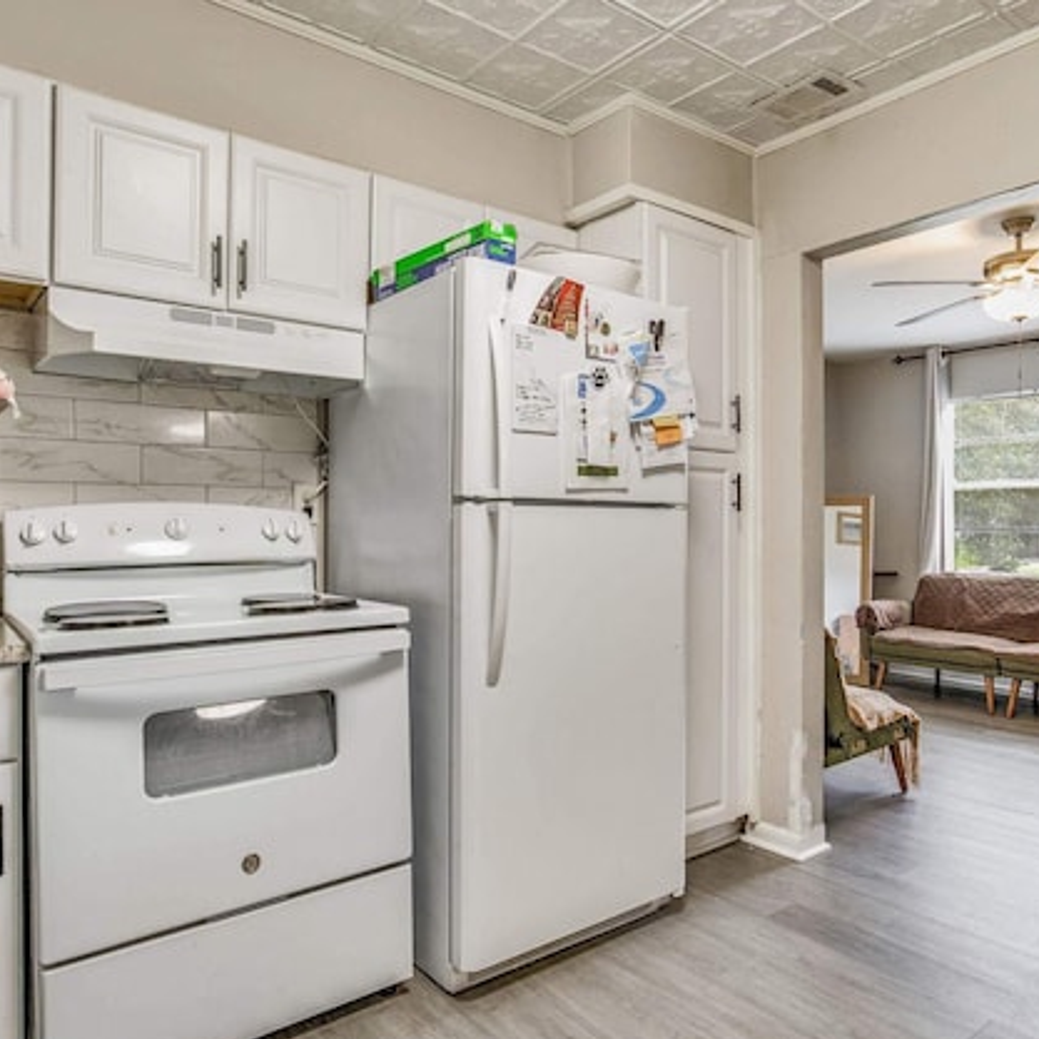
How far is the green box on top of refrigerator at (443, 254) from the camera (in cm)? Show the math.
Endpoints: (369, 277), (517, 237)
True size ≈ 38.6 cm
Size in the image = √((517 − 369)² + (277 − 237)²) = 153 px
Focal length ≈ 860 px
Distance = focal length × true size / size in the image = 860 × 38.6 / 153 = 217.0 cm
